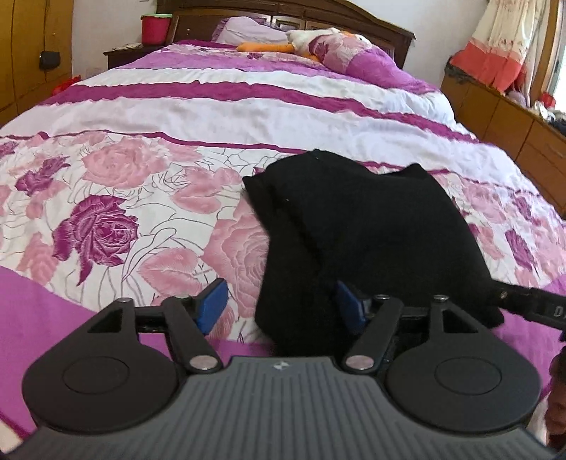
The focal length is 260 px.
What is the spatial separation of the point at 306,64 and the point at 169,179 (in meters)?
1.093

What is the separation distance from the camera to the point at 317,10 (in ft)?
5.069

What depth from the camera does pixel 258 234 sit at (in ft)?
0.773

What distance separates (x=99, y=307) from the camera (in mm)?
151

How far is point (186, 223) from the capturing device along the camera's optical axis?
0.747ft

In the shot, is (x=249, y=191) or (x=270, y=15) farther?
(x=270, y=15)

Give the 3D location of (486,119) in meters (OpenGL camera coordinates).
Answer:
(1.557, 0.784, -1.462)

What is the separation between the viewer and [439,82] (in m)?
1.960

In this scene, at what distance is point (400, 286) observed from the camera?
0.162 meters

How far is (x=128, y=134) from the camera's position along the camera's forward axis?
0.335m

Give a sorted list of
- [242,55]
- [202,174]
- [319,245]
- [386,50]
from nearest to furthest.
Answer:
[319,245], [202,174], [242,55], [386,50]

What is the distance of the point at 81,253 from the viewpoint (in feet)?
0.574

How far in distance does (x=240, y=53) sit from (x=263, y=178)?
1.282m

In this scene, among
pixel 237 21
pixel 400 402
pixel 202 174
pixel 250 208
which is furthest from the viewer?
pixel 237 21

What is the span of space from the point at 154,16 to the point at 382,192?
2092mm

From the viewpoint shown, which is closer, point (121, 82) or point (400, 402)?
point (400, 402)

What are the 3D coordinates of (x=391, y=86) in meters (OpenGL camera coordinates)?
(0.445, 0.555, -0.916)

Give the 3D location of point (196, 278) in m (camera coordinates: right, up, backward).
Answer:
(-0.065, -0.042, -0.191)

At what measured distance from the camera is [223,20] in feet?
4.853

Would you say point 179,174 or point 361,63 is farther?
point 361,63

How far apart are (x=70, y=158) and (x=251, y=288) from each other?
0.305m

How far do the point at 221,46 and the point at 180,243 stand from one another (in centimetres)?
164.3

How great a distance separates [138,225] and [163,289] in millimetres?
70
